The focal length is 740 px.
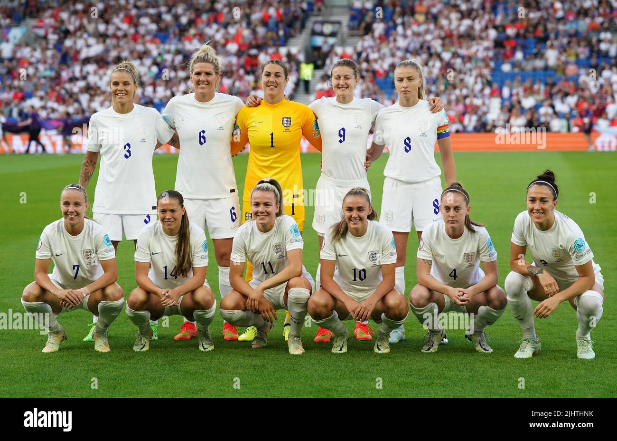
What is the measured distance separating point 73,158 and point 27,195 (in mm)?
9173

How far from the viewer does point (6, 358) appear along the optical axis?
5316 mm

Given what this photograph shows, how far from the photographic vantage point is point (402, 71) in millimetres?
6133

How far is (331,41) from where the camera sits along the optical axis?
3472 centimetres

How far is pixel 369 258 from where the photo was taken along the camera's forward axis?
5637mm

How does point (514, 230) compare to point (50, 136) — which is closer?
point (514, 230)

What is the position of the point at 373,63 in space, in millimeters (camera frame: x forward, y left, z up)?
(32344, -2857, 6868)

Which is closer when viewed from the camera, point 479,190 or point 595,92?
point 479,190

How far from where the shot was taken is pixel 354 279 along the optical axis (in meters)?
5.73

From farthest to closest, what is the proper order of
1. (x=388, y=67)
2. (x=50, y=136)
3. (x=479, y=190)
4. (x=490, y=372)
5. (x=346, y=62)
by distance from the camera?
(x=388, y=67) > (x=50, y=136) > (x=479, y=190) > (x=346, y=62) > (x=490, y=372)

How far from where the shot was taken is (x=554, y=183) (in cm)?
548

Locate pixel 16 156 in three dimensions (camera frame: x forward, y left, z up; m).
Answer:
(24.98, 9.86, 2.18)

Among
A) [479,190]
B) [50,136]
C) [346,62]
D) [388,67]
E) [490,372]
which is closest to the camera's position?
[490,372]

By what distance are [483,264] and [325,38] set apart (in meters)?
30.5

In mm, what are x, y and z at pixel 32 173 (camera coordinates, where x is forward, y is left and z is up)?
(19156, 7169, 1212)

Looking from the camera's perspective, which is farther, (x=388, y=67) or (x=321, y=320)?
(x=388, y=67)

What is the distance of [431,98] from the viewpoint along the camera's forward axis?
661 cm

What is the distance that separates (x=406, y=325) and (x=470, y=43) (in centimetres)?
2794

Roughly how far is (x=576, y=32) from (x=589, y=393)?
30580mm

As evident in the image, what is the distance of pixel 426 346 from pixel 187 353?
180 cm

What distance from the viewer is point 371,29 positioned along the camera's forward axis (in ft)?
115

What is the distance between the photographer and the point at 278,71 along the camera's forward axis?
20.1 ft

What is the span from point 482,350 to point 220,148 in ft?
8.89
